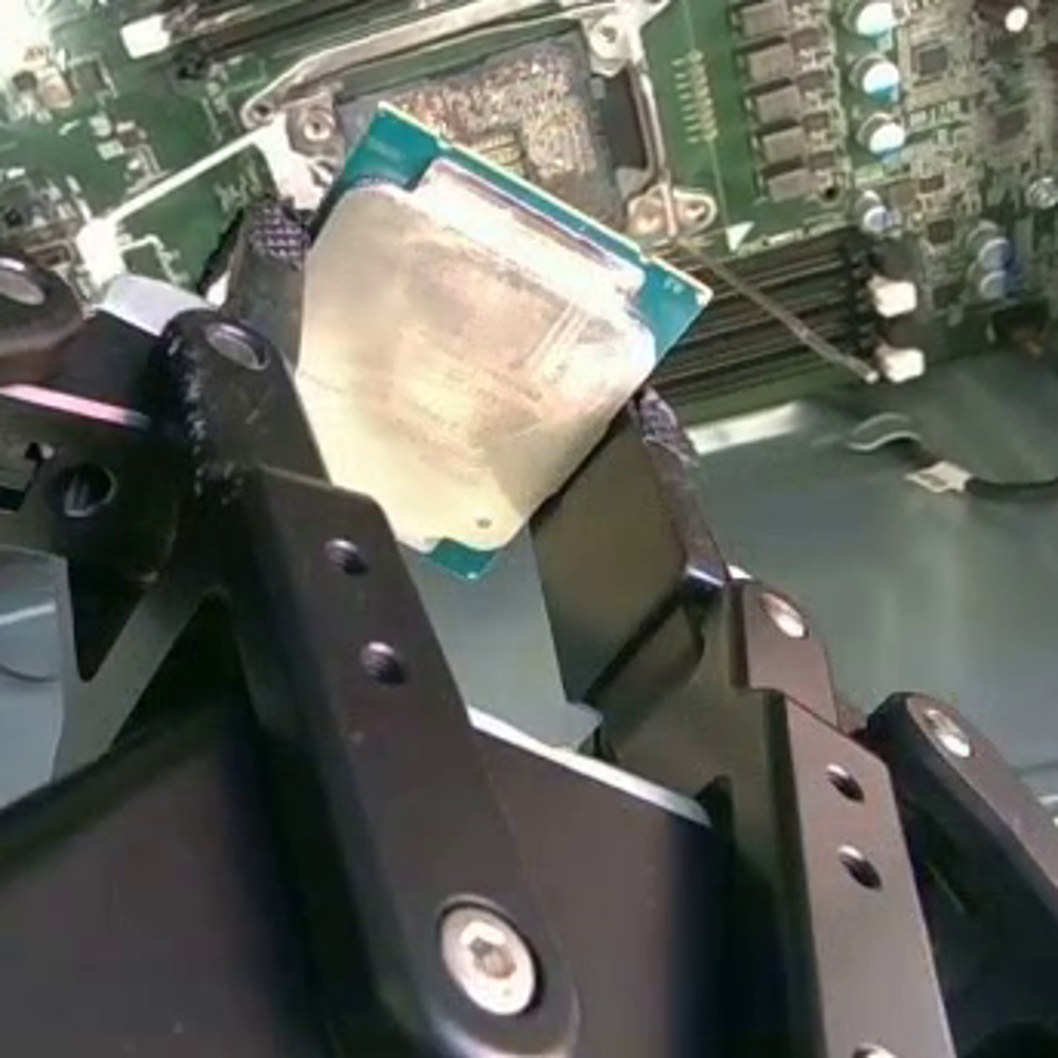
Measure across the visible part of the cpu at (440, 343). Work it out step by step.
Real size ≈ 4.2 cm
Edges: (306, 261), (597, 439)
Apparent size = √((597 − 306)² + (439 − 261)²) = 341 px
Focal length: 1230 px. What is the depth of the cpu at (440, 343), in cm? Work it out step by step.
Depth = focal length × real size / apparent size = 1230 × 4.2 / 341 = 15.1 cm
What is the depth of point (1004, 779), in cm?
10.7
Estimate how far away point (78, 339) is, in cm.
11.0
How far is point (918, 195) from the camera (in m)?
0.299
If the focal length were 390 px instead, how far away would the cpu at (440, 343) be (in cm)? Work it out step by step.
Depth = focal length × real size / apparent size = 390 × 4.2 / 341 = 4.8 cm
